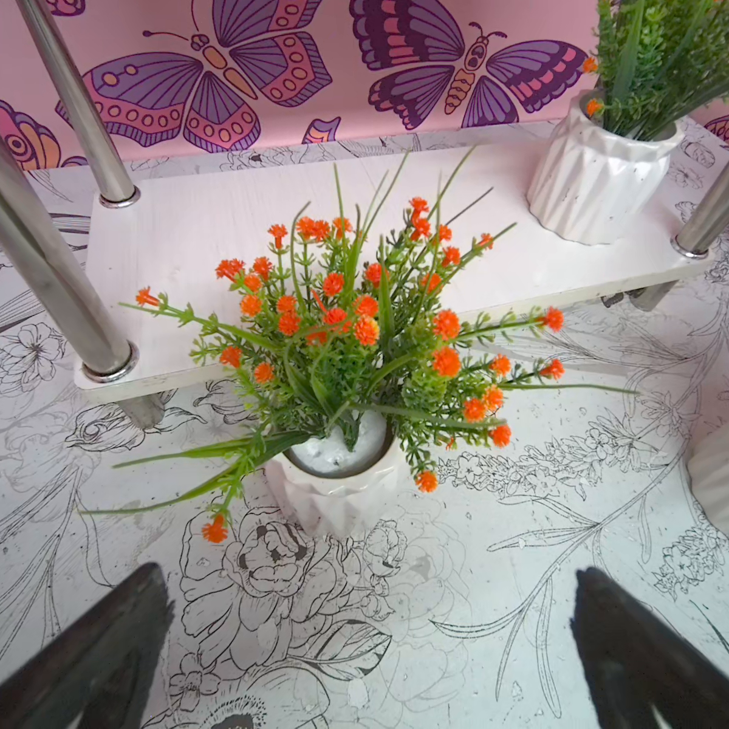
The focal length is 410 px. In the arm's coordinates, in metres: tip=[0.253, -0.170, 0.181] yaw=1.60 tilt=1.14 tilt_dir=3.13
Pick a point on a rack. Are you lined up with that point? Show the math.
Rack: at (280, 209)
Going straight down, the gripper lands at: (342, 655)
Gap right in the picture ≈ -0.069 m
Gap up in the picture ≈ 0.288 m
Picture right, in the arm's axes = (cos(yaw), sin(yaw)) = (cos(1.60), sin(1.60)) = (-0.029, 1.000)
Picture up, in the arm's axes = (-sin(yaw), cos(yaw)) = (-1.000, -0.029)
Move = gap right × picture right + gap up × picture up = -0.069 × (-0.029, 1.000) + 0.288 × (-1.000, -0.029) = (-0.286, -0.077) m
Target = tip + move = (0.253, -0.170) + (-0.286, -0.077) = (-0.033, -0.247) m
Distance to move = √((-0.286)² + (-0.077)²) = 0.296 m
Lined up (within 0.02 m)? 0.296 ≥ 0.02, so no
